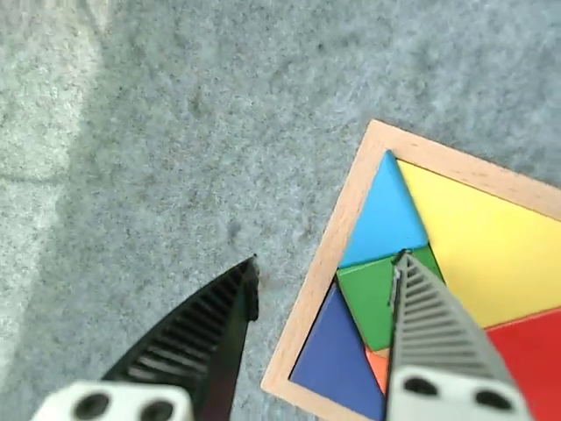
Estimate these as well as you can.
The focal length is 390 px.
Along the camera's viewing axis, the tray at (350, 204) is 5.8 inches out.
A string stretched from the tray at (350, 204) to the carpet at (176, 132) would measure 3.0 inches.
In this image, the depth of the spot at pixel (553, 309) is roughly 5.5 inches.
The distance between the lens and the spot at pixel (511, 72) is 5.3 inches.
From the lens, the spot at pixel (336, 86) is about 5.8 inches away.
